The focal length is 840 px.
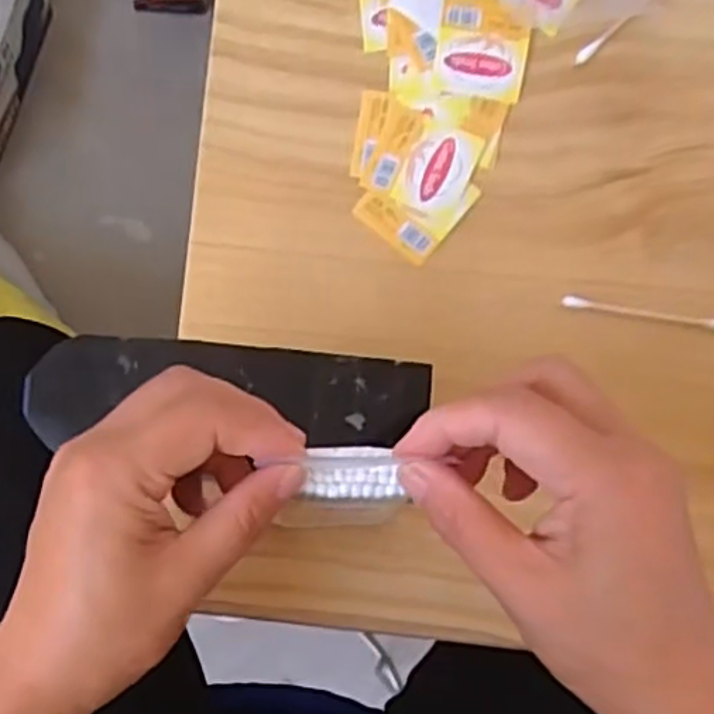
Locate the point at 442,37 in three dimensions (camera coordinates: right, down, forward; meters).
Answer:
(0.032, -0.137, 0.413)

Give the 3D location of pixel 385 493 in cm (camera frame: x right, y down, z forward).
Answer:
(0.9, 4.9, 30.2)

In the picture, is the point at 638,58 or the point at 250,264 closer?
the point at 250,264

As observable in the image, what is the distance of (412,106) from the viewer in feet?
1.333

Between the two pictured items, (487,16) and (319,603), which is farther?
(487,16)

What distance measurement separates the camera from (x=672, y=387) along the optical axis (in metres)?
0.400

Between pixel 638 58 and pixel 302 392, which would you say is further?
pixel 638 58

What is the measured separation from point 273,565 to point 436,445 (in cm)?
11.3

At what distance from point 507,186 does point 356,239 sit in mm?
70

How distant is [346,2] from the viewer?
414 mm

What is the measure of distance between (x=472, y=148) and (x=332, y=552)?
0.614 feet

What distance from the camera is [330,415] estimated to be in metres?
0.374

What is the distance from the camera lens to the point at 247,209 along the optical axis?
384 millimetres

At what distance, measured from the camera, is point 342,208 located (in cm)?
39.3

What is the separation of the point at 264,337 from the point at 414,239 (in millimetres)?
79

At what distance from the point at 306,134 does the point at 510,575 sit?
220mm

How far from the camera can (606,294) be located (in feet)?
1.325

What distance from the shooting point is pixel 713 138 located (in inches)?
16.90

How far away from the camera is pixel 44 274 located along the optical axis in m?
0.878

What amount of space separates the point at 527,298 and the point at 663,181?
3.22 inches

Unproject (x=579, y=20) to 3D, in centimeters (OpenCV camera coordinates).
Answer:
(9.0, -14.3, 42.5)
